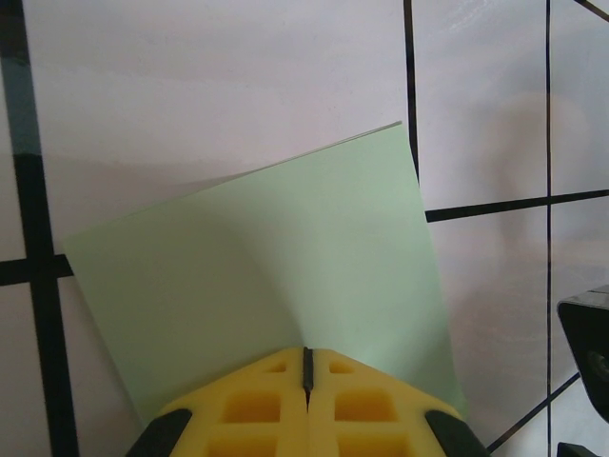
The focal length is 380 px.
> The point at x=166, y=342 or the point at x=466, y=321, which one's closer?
the point at x=166, y=342
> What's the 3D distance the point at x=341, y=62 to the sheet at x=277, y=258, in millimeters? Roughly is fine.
approx. 55 millimeters
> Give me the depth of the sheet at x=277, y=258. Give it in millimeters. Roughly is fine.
approx. 91 millimeters
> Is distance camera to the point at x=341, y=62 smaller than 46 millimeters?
nope
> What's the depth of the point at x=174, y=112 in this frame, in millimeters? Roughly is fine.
approx. 75 millimeters
